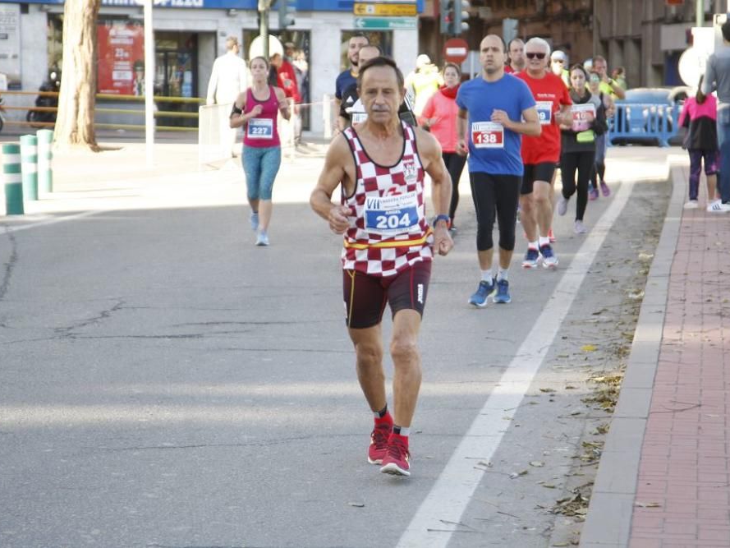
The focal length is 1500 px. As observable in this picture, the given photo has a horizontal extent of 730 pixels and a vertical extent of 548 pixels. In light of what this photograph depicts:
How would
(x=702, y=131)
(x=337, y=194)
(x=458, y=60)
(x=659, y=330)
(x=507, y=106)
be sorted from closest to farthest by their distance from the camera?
(x=659, y=330)
(x=507, y=106)
(x=702, y=131)
(x=337, y=194)
(x=458, y=60)

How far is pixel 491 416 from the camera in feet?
23.6

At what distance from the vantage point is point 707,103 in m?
17.0

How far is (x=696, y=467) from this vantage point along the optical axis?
18.9 feet

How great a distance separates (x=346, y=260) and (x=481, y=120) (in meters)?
4.57

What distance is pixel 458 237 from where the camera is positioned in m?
15.4

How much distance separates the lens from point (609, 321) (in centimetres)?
1000

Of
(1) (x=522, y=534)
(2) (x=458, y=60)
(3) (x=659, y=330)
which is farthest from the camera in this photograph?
(2) (x=458, y=60)

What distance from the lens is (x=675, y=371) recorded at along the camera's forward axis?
761cm

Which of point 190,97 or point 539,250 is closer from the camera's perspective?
point 539,250

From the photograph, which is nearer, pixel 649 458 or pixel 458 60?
pixel 649 458

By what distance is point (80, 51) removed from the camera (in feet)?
89.7

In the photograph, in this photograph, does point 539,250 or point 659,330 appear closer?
point 659,330

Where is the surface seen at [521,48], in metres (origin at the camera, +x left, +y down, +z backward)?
(-1.42, -2.05, -13.63)

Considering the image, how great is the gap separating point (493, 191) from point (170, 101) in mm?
30449

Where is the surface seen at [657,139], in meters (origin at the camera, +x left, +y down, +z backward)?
(-6.95, -3.20, -35.62)

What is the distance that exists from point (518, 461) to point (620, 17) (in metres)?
54.2

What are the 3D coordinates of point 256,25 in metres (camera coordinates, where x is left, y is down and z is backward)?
(2.96, -6.77, -41.02)

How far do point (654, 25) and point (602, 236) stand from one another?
4094 cm

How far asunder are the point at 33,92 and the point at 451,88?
23954 mm

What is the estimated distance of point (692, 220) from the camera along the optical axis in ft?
51.1

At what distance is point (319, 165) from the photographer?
27348 millimetres

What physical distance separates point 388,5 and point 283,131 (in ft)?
35.5
